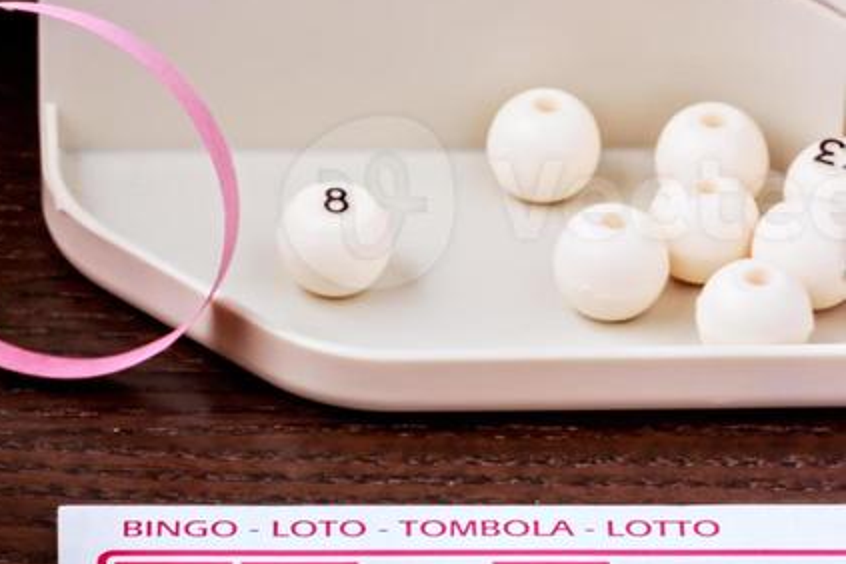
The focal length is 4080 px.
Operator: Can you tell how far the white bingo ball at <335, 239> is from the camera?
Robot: about 46.6 cm
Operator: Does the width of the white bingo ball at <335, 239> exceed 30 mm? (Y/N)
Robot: N
